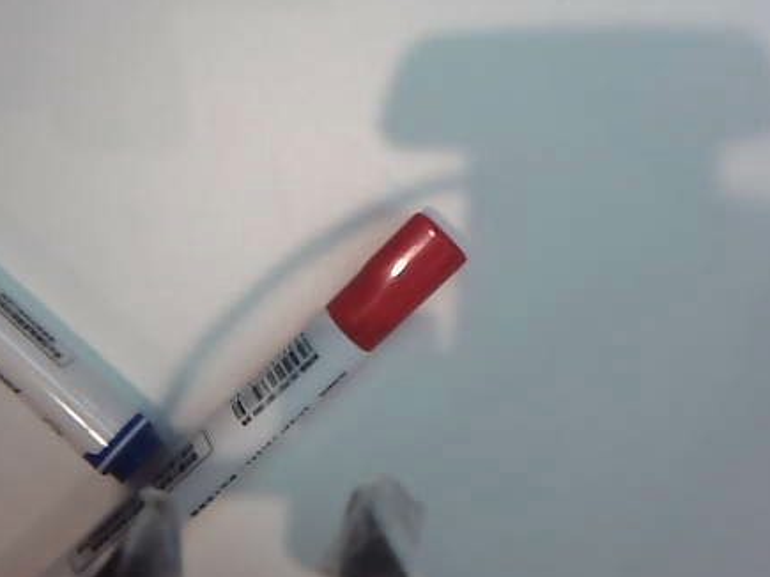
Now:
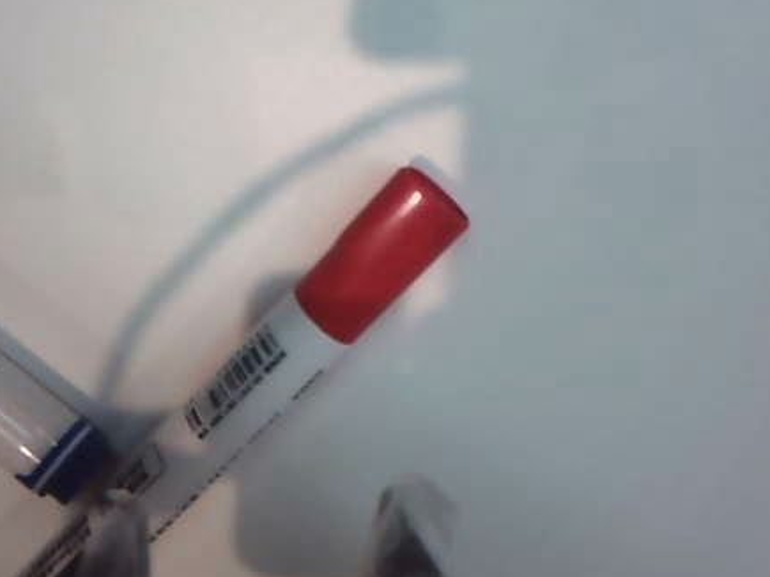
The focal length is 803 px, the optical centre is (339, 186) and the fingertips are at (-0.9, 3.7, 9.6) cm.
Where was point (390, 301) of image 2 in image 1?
[403, 317]
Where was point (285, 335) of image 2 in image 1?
[318, 341]
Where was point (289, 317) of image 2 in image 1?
[322, 326]
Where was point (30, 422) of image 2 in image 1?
[100, 411]
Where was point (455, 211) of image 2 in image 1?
[455, 249]
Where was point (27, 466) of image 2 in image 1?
[95, 447]
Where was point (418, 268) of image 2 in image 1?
[426, 292]
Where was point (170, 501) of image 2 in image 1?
[213, 481]
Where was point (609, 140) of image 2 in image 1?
[576, 209]
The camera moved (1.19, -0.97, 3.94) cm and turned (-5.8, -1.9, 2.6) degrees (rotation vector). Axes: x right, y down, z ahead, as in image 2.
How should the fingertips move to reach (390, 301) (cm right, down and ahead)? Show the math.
Same point in image 1: (403, 317)
Lens distortion: small
With the camera's turn undone = (403, 317) rotated by (5.8, 1.9, -2.6) degrees = (433, 231)
Parallax in y = 231 - 301 = -70 px
Pixels from centre = 231 - 186 = 45 px
Depth = (focal length · move down - pixels from centre · move ahead) / parallax = (803 · (-0.97) - 45 · 3.94) / (-70) = (-778.91 - 177.3) / (-70) = -956.21 / (-70) = 13.7 cm
Right of the camera = (x - centre x) · depth / focal length = (390 - 339) · 13.7 / 803 = 0.9 cm
Down from the camera = (y - centre y) · depth / focal length = (301 - 186) · 13.7 / 803 = 2.0 cm
Offset = (right, down, depth) - fingertips = (0.9, 2.0, 13.7) - (-0.9, 3.7, 9.6) = (1.8, -1.7, 4.1) cm
Between the fingers? no
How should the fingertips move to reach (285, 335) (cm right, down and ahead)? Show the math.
Same point in image 1: (318, 341)
Lens distortion: small
With the camera's turn undone = (318, 341) rotated by (5.8, 1.9, -2.6) degrees = (350, 258)
Parallax in y = 258 - 335 = -77 px
Pixels from centre = 258 - 186 = 72 px
Depth = (focal length · move down - pixels from centre · move ahead) / parallax = (803 · (-0.97) - 72 · 3.94) / (-77) = (-778.91 - 283.68) / (-77) = -1062.59 / (-77) = 13.8 cm
Right of the camera = (x - centre x) · depth / focal length = (285 - 339) · 13.8 / 803 = -0.9 cm
Down from the camera = (y - centre y) · depth / focal length = (335 - 186) · 13.8 / 803 = 2.6 cm
Offset = (right, down, depth) - fingertips = (-0.9, 2.6, 13.8) - (-0.9, 3.7, 9.6) = (0.0, -1.1, 4.2) cm
Between the fingers? no
